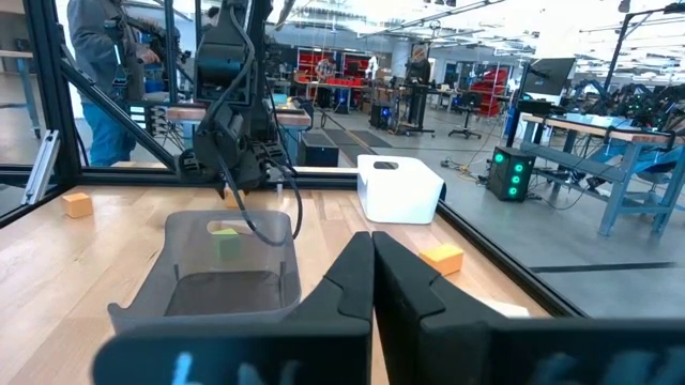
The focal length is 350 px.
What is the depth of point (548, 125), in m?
3.184
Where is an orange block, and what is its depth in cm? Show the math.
Pixel: (443, 257)
Edges: (439, 247), (448, 273)
Size in pixels = sqrt((448 - 439)^2 + (273 - 247)^2) = 28 px
Real size: about 3.8 cm
Depth = focal length * real size / size in pixels = 350 * 3.8 / 28 = 47.5 cm
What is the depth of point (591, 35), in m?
4.100
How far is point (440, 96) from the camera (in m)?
5.124
